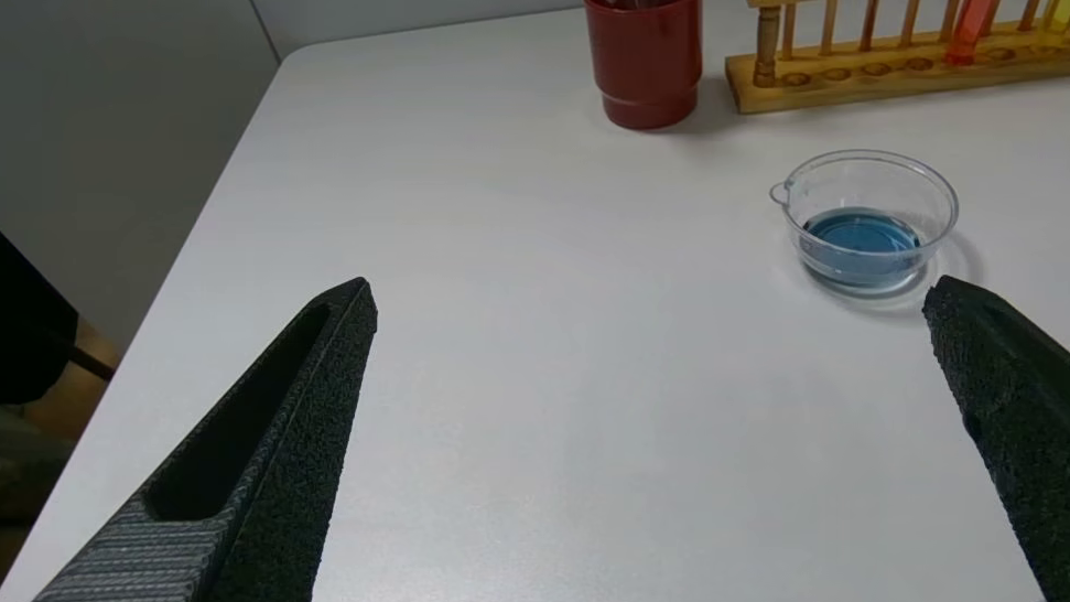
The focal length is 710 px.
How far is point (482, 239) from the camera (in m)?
0.439
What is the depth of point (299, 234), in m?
0.466
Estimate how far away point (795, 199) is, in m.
0.399
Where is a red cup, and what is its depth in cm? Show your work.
Pixel: (647, 57)
Opposite edges: (591, 53), (700, 52)
Apparent size = √((700 - 591)² + (53 - 52)²) = 109 px
Actual size ≈ 7.3 cm
Distance from the camera = focal length × actual size / apparent size = 710 × 7.3 / 109 = 47.6 cm
